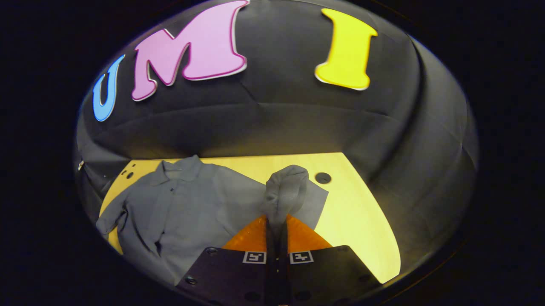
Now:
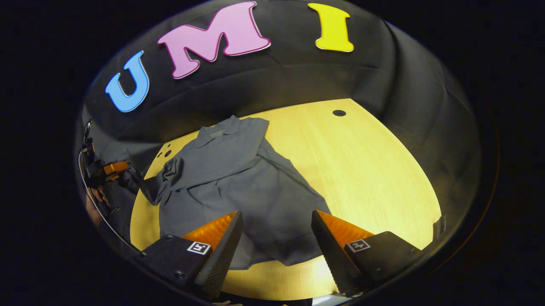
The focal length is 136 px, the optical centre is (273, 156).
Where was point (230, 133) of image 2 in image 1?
[186, 180]
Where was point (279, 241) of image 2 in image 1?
out of view
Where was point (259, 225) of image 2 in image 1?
out of view
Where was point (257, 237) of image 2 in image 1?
out of view
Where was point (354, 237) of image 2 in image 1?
on the gripper
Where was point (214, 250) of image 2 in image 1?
on the gripper
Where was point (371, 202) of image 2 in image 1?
out of view
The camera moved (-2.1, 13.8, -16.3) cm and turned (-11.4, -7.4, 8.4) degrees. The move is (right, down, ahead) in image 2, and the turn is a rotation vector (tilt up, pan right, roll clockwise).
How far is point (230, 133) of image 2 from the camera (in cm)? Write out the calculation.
Match in image 1: (186, 180)
Lens distortion: too large to triangulate
Estimated depth ≈ 53.1 cm
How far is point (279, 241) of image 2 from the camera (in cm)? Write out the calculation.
Match in image 1: out of view, so can't triangulate
Estimated depth ≈ 20.6 cm
